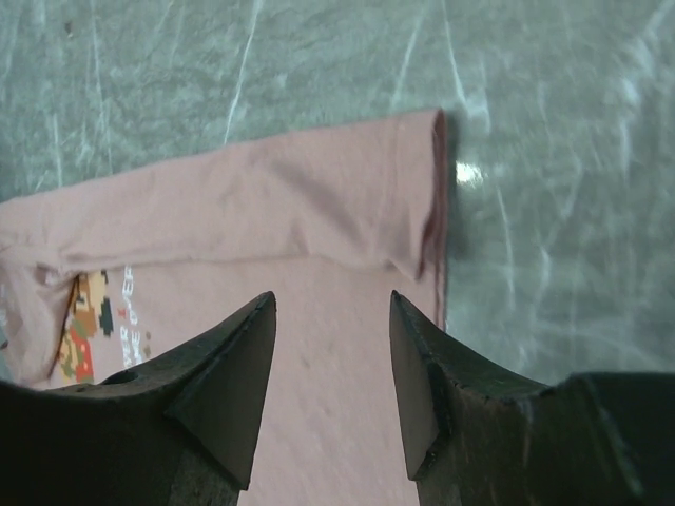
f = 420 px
**Question:** Between pixel (610, 71) and pixel (343, 287), what's the distance?
A. 35.5 centimetres B. 23.6 centimetres C. 15.6 centimetres D. 53.5 centimetres
**Answer:** C

**Question:** So how far away from us is pixel (343, 287) in this picture?
A. 111.3 centimetres B. 23.5 centimetres C. 242.2 centimetres D. 51.2 centimetres
**Answer:** B

**Question:** how far past pixel (610, 71) is pixel (294, 144), depth-wise
A. 8.9 centimetres B. 17.7 centimetres C. 4.5 centimetres
**Answer:** A

